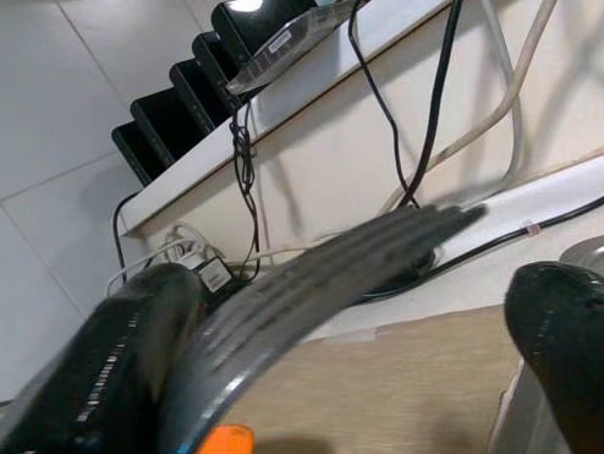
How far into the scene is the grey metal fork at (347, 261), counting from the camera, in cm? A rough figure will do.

6 centimeters

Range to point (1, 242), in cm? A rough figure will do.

74 centimeters

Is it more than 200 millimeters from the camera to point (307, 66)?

yes

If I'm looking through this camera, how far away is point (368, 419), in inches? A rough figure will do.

12 inches

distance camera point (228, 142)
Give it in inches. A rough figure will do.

23 inches

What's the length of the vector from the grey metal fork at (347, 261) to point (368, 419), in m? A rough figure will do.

0.27 meters

